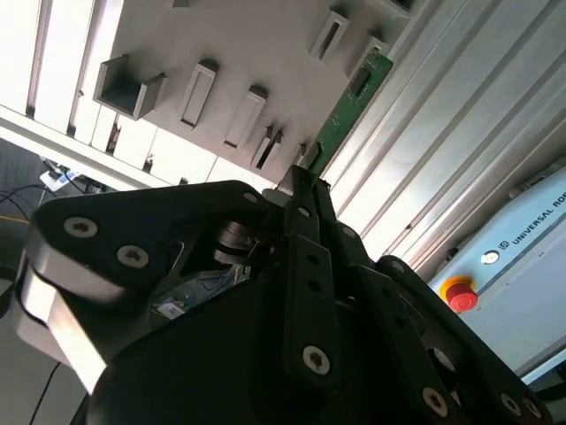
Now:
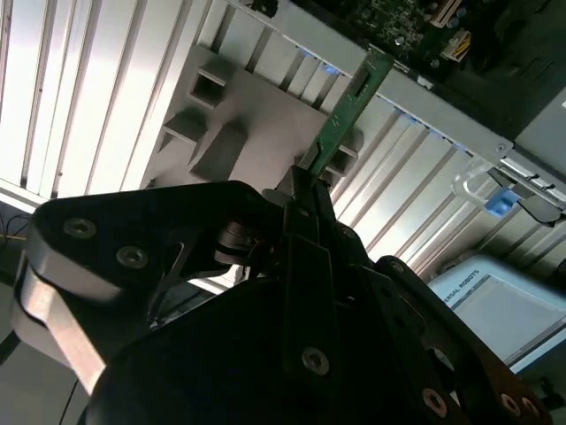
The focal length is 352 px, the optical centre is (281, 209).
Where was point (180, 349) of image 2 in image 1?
on the gripper
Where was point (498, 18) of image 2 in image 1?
out of view
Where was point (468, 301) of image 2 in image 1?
[559, 228]
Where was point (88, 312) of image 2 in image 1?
on the gripper
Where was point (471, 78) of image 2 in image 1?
out of view
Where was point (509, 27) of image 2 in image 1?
out of view
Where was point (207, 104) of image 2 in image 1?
out of view
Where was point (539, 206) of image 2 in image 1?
out of view
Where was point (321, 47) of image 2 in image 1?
out of view
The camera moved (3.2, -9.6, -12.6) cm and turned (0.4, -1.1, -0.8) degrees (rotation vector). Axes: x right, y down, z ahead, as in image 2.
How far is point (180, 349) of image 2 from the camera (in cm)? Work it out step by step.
Match in image 1: it moves with the camera, so can't triangulate
Estimated depth ~ 6.4 cm
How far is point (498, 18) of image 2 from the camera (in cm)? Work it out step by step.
Match in image 1: out of view, so can't triangulate
Estimated depth ~ 29.7 cm
